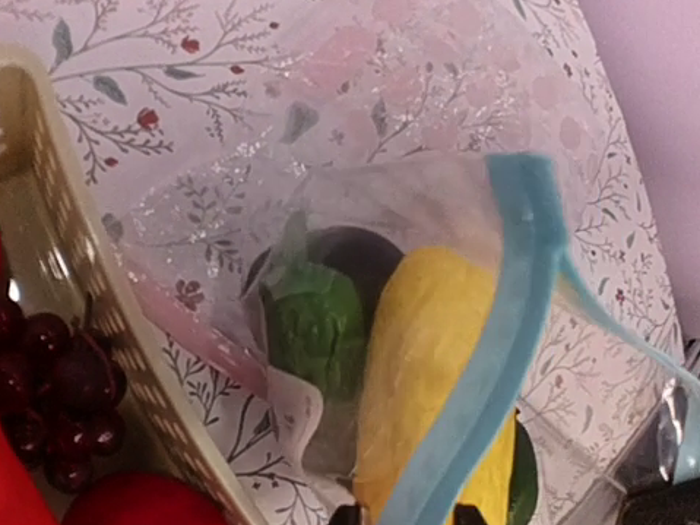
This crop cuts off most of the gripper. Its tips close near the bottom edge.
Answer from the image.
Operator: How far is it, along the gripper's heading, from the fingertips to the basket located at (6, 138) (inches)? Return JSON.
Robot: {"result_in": 3.9}
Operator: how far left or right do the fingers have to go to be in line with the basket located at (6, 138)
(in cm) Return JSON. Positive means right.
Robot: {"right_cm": -16.4}
